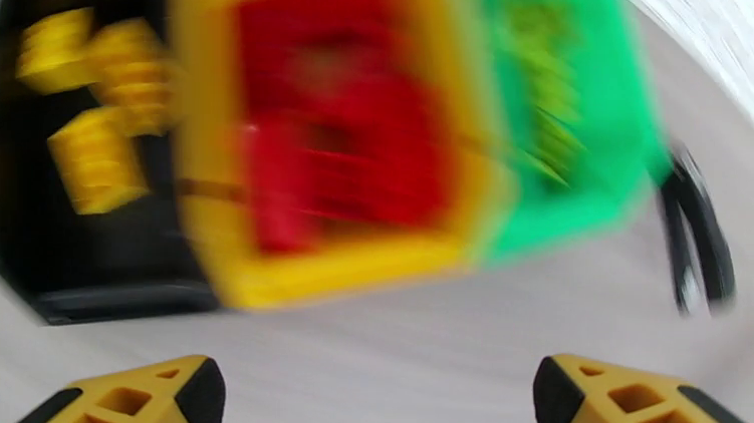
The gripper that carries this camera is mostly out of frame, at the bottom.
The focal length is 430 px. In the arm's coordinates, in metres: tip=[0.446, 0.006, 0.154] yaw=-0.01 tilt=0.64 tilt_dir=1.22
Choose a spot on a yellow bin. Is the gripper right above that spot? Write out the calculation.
Yellow bin: at (332, 277)
Going straight down, the gripper lands at: (301, 305)
Offset right in the image: about 0.010 m
Offset up in the image: about 0.020 m
Image right, in the arm's axes = (cos(yaw), sin(yaw)) = (cos(-0.01), sin(-0.01)) = (1.000, -0.010)
Image up, in the arm's axes = (-sin(yaw), cos(yaw)) = (0.010, 1.000)
Move = offset right * image right + offset up * image up = 0.010 * (1.000, -0.010) + 0.020 * (0.010, 1.000) = (0.010, 0.020) m
New position = tip + move = (0.446, 0.006) + (0.010, 0.020) = (0.456, 0.026) m
Distance to move = sqrt(0.010^2 + 0.020^2) = 0.022 m
Lined up (within 0.02 m)? 0.022 >= 0.02, so no
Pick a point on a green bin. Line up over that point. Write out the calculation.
Green bin: at (573, 201)
Going straight down, the gripper lands at: (301, 305)
Offset right in the image: about 0.150 m
Offset up in the image: about 0.059 m
Image right, in the arm's axes = (cos(yaw), sin(yaw)) = (cos(-0.01), sin(-0.01)) = (1.000, -0.010)
Image up, in the arm's axes = (-sin(yaw), cos(yaw)) = (0.010, 1.000)
Move = offset right * image right + offset up * image up = 0.150 * (1.000, -0.010) + 0.059 * (0.010, 1.000) = (0.151, 0.057) m
New position = tip + move = (0.446, 0.006) + (0.151, 0.057) = (0.597, 0.063) m
Distance to move = sqrt(0.151^2 + 0.057^2) = 0.161 m
Lined up already (within 0.02 m)? 0.161 >= 0.02, so no
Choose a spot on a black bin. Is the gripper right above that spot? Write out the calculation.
Black bin: at (91, 262)
Going straight down, the gripper lands at: (301, 305)
Offset right in the image: about -0.125 m
Offset up in the image: about 0.020 m
Image right, in the arm's axes = (cos(yaw), sin(yaw)) = (cos(-0.01), sin(-0.01)) = (1.000, -0.010)
Image up, in the arm's axes = (-sin(yaw), cos(yaw)) = (0.010, 1.000)
Move = offset right * image right + offset up * image up = -0.125 * (1.000, -0.010) + 0.020 * (0.010, 1.000) = (-0.125, 0.021) m
New position = tip + move = (0.446, 0.006) + (-0.125, 0.021) = (0.321, 0.027) m
Distance to move = sqrt((-0.125)^2 + 0.021^2) = 0.127 m
Lined up (within 0.02 m)? 0.127 >= 0.02, so no
